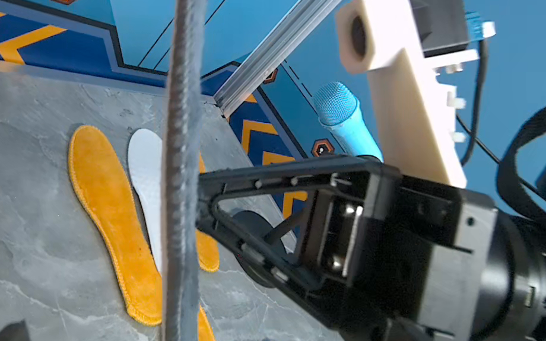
Weighing the spot at pixel column 55, row 267 against the spot at pixel column 534, row 330 for camera distance, the nearer is the spot at pixel column 534, row 330.
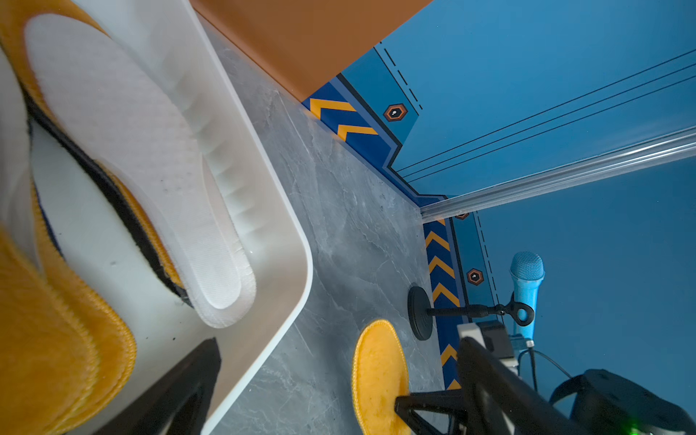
Weighing the white insole at pixel column 132, row 150 against the spot at pixel column 275, row 152 for camera distance, the nearer is the white insole at pixel column 132, row 150.
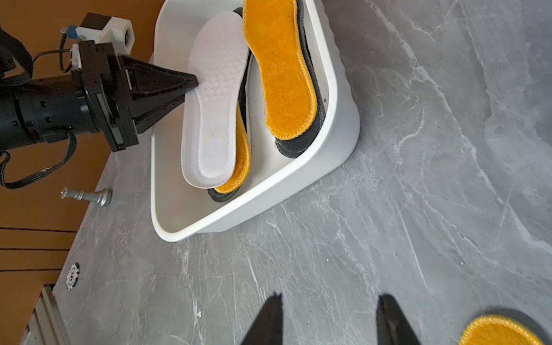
Weighing the spot at pixel column 70, row 3 against the white insole at pixel column 218, row 87 for camera distance, the nearer is the white insole at pixel column 218, row 87.
